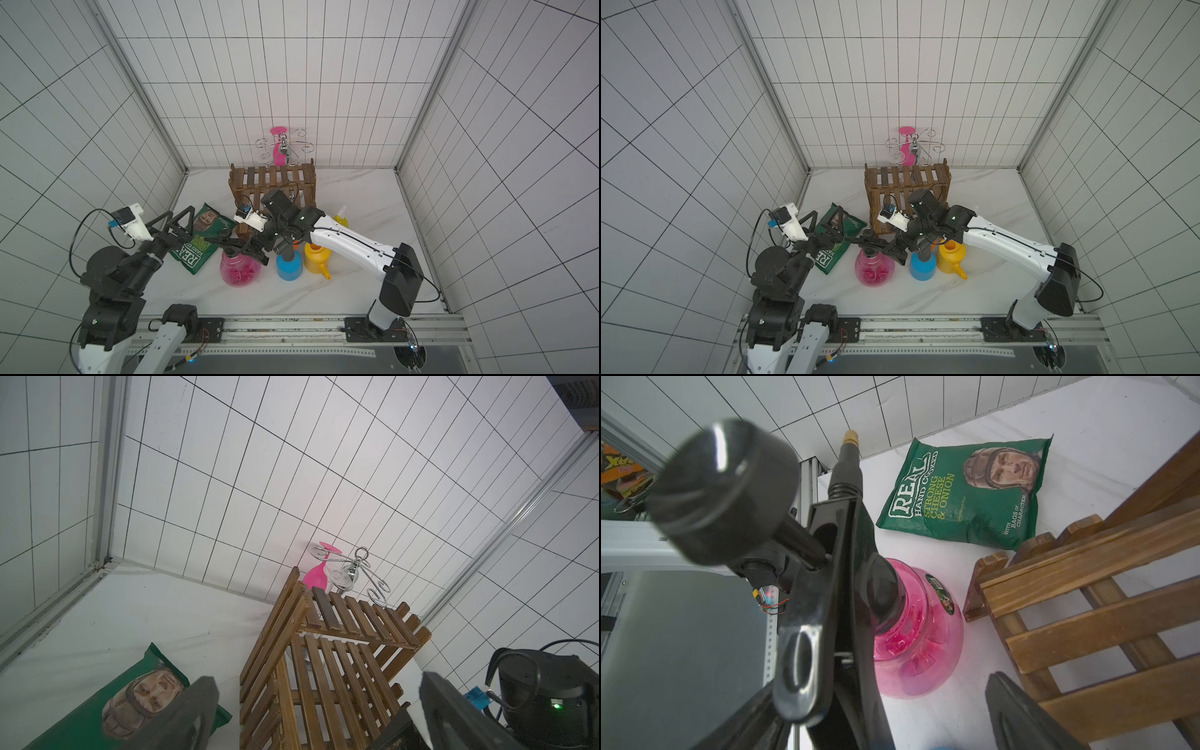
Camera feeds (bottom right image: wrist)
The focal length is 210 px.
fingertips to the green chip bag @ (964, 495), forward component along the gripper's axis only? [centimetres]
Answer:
27.7 centimetres or so.
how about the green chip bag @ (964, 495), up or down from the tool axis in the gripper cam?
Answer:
Up.
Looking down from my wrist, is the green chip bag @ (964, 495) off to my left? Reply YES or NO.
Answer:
NO
